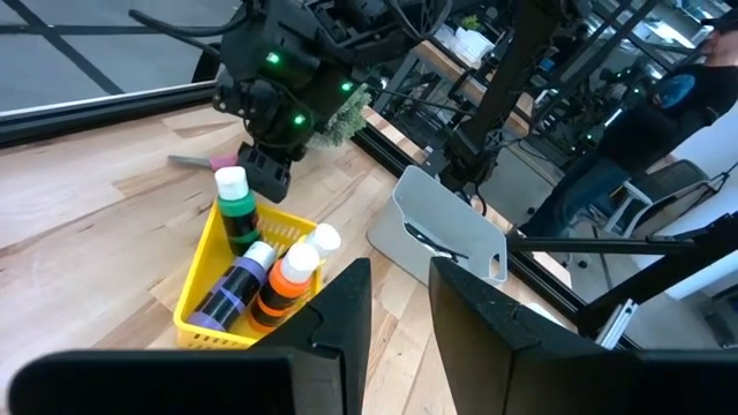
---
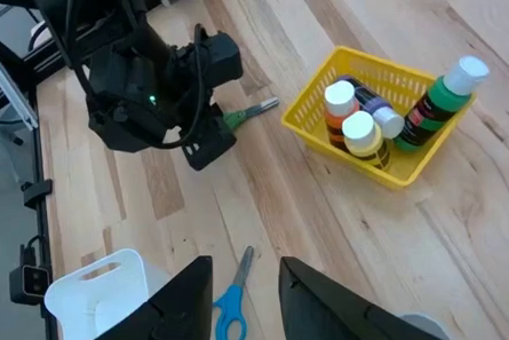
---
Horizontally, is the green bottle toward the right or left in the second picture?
right
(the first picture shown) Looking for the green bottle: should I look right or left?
left
